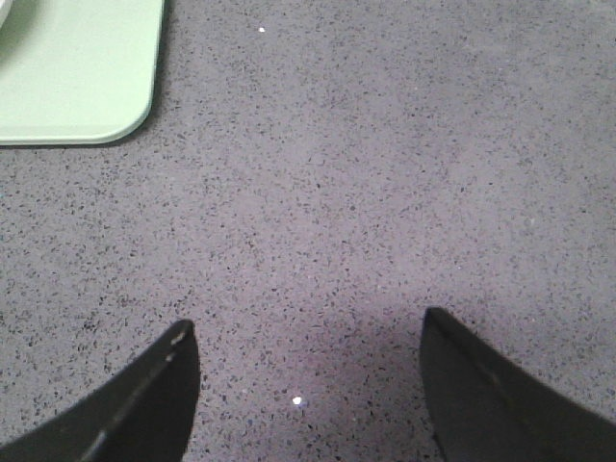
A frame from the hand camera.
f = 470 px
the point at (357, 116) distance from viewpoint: 33.3 centimetres
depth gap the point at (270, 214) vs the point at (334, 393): 4.6 centimetres
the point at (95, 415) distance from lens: 7.4 centimetres
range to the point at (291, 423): 24.6 centimetres
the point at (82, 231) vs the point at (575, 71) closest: the point at (82, 231)
